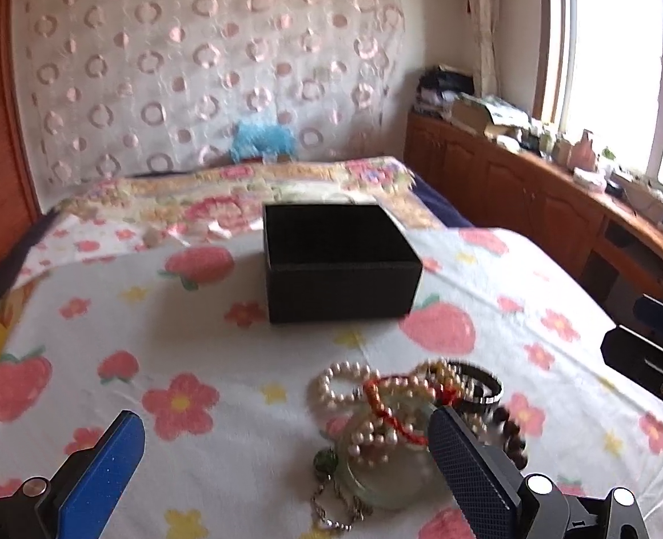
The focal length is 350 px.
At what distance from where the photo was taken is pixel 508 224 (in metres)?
1.544

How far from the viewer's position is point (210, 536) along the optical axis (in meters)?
0.140

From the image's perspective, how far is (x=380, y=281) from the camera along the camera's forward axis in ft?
0.931

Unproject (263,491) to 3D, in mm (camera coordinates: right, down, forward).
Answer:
(-36, 126, 169)

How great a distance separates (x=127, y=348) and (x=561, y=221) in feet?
5.052

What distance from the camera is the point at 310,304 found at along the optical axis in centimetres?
28.3

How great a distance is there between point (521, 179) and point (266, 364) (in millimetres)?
1587

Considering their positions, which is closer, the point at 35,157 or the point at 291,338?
the point at 291,338

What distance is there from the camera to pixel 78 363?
8.81 inches

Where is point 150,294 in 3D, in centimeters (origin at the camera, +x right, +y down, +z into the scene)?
(-17.4, 2.1, 30.7)

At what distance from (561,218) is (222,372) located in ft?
4.864

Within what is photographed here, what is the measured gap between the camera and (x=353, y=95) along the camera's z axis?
6.589 ft

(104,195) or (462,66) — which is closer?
(104,195)

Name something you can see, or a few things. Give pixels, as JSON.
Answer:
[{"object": "pale green bangle", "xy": [396, 484]}, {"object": "dark banded bracelet", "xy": [482, 387]}, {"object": "pearl strand", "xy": [344, 387]}, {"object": "red cord", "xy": [390, 416]}, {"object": "small silver chain", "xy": [339, 513]}]

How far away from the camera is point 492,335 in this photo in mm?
306

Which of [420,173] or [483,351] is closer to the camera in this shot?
[483,351]

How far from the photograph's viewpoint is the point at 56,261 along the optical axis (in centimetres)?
68.3

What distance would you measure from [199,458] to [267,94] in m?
2.103
